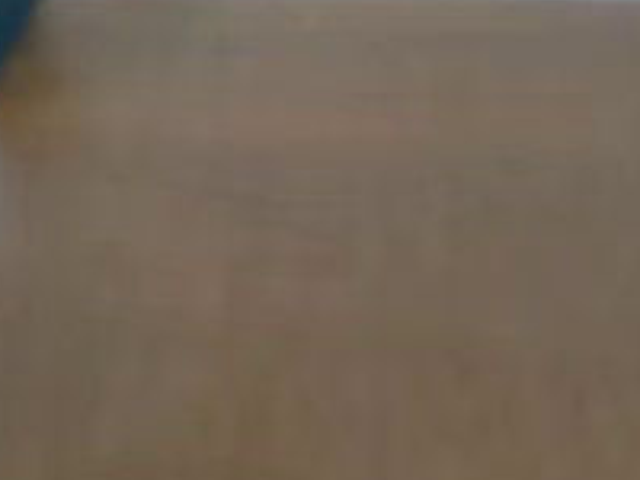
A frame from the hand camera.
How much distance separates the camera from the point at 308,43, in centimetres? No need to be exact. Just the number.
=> 51
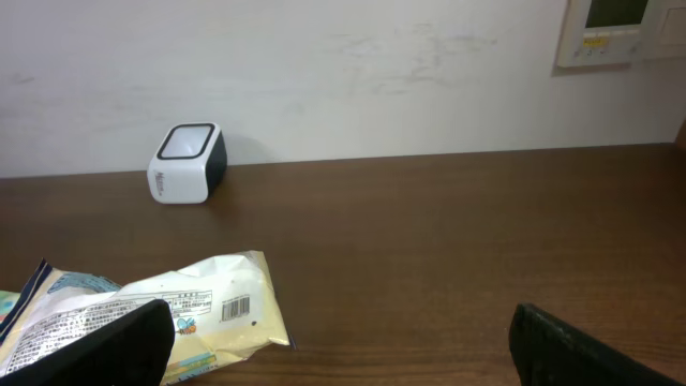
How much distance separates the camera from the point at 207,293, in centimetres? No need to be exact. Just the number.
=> 27
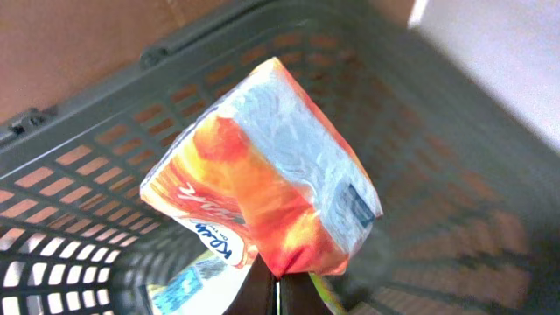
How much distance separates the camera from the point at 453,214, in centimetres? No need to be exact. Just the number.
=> 24
